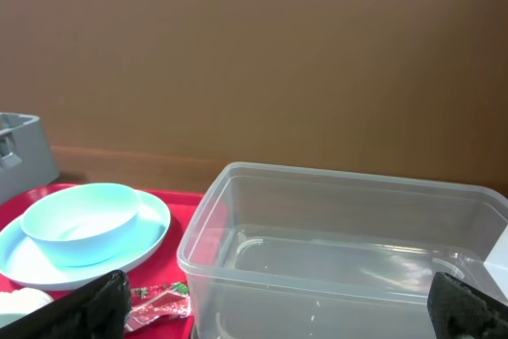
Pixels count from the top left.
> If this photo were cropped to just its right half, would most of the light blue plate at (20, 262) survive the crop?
no
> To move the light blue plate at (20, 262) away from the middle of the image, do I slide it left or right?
left
